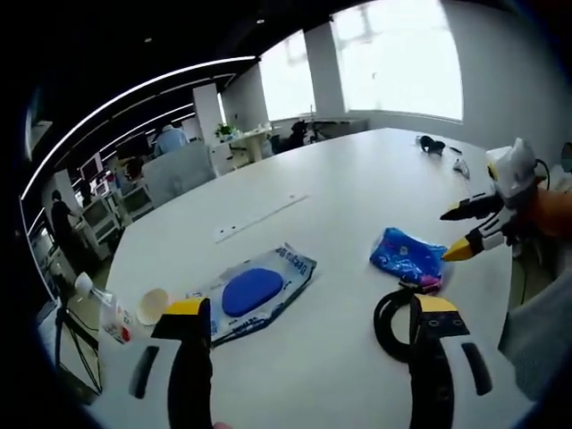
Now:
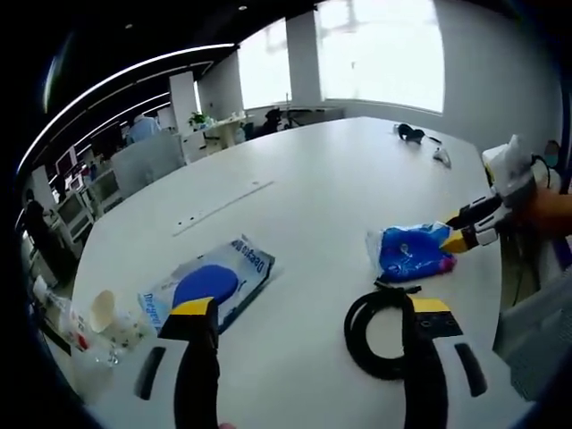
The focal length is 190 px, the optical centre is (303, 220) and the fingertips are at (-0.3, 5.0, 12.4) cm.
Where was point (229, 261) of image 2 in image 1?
[274, 265]
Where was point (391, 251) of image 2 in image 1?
[412, 256]
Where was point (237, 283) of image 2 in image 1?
[282, 284]
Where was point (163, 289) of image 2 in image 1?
[211, 289]
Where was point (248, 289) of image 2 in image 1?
[293, 288]
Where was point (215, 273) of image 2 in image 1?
[262, 275]
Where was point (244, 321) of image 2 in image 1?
[288, 316]
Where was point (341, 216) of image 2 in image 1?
[370, 226]
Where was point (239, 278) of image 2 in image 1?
[284, 279]
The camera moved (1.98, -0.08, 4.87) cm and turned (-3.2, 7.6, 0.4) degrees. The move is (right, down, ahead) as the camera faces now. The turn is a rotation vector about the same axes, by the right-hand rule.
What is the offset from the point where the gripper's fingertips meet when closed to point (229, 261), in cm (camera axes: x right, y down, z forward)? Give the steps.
Same point in image 1: (274, 265)
Lens distortion: too large to triangulate
Depth by eye ≈ 27.5 cm
Right of the camera ≈ -11.7 cm
Down from the camera ≈ 6.4 cm
From the fingertips = (right, down, depth) - fingertips = (-11.7, 6.4, 27.5) - (-0.3, 5.0, 12.4) = (-11.4, 1.4, 15.1) cm
If I closed now, would that point be between the fingertips? no
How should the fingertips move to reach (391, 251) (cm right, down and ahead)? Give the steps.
Same point in image 1: (412, 256)
Lens distortion: too large to triangulate
Depth by eye ≈ 24.0 cm
Right of the camera ≈ 12.0 cm
Down from the camera ≈ 4.3 cm
From the fingertips = (right, down, depth) - fingertips = (12.0, 4.3, 24.0) - (-0.3, 5.0, 12.4) = (12.3, -0.7, 11.6) cm
If I closed now, would that point be between the fingertips? no
